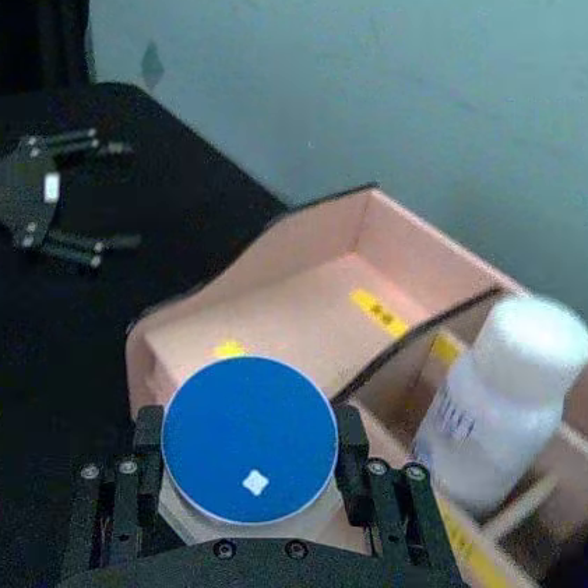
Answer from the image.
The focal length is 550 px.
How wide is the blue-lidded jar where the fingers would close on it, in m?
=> 0.047 metres.
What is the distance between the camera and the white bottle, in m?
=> 0.207 metres.
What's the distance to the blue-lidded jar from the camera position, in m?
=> 0.148 metres.
